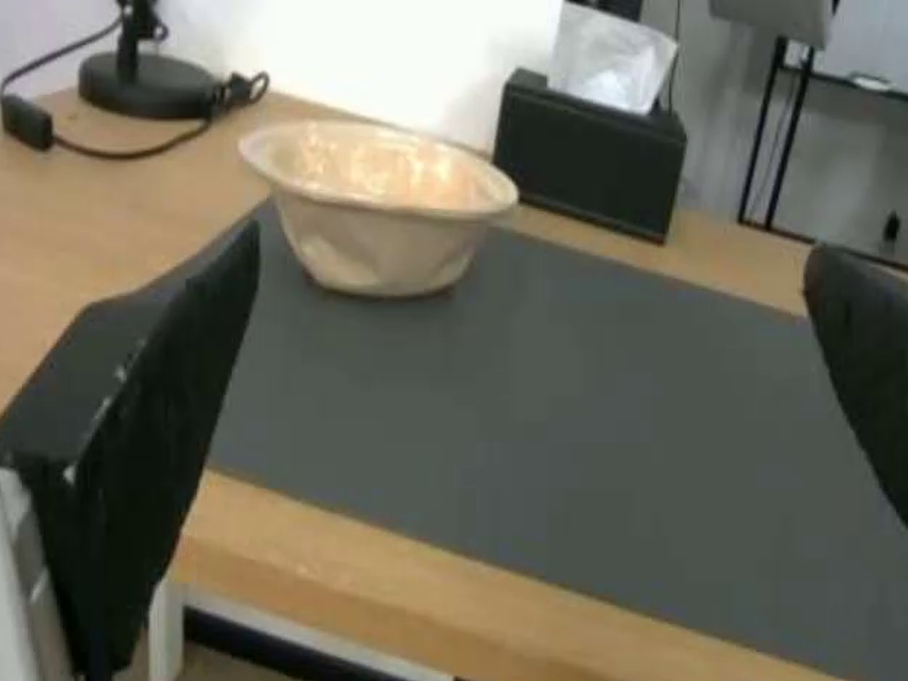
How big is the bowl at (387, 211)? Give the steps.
Real size ≈ 16.2 cm
Edge pixels: (270, 199), (496, 224)
Apparent size = √((496 - 270)² + (224 - 199)²) = 227 px
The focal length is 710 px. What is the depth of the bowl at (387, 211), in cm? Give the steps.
Depth = focal length · real size / apparent size = 710 · 16.2 / 227 = 50.7 cm
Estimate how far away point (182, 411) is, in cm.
10.2
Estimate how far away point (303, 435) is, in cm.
39.1
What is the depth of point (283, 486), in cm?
35.8
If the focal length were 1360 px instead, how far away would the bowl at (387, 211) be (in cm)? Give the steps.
Depth = focal length · real size / apparent size = 1360 · 16.2 / 227 = 97.1 cm
